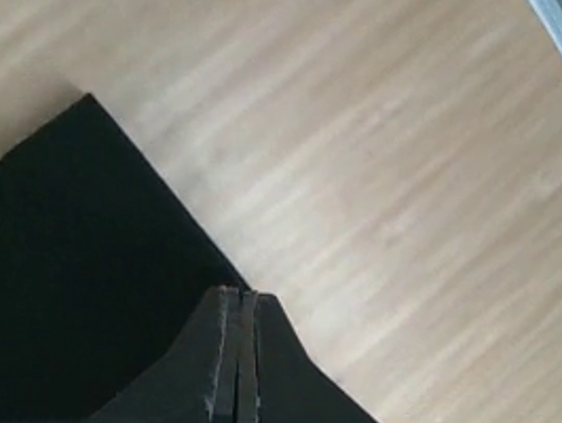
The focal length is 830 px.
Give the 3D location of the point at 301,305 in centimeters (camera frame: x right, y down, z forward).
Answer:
(0.5, 2.2, 19.7)

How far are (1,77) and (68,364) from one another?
63mm

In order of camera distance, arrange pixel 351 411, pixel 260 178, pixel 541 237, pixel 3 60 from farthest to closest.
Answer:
1. pixel 541 237
2. pixel 260 178
3. pixel 3 60
4. pixel 351 411

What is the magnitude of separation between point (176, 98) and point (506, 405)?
118mm

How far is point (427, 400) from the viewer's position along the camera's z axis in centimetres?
21.1

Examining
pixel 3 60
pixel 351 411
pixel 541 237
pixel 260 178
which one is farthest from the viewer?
pixel 541 237

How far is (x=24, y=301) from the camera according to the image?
0.172 meters

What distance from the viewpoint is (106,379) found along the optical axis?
0.180 metres

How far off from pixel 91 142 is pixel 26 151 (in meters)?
0.014

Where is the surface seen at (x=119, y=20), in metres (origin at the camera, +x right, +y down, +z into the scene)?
(-0.034, -0.041, 0.174)

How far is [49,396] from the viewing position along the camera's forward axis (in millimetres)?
177

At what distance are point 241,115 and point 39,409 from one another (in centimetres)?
7.8

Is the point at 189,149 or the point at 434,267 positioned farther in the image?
the point at 434,267

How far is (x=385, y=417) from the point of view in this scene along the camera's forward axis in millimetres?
209

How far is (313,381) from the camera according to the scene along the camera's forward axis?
9.9 cm

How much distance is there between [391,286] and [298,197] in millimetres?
33

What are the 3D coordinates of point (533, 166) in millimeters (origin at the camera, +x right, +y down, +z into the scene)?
(63, -11, 210)

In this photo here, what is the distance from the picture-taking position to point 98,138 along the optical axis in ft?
0.574

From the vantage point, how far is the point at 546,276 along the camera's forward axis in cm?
21.6

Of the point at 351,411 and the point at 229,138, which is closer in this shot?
the point at 351,411

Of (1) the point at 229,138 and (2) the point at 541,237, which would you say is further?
(2) the point at 541,237

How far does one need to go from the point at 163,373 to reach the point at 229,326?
2.2 centimetres

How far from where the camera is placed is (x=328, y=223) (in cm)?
19.6
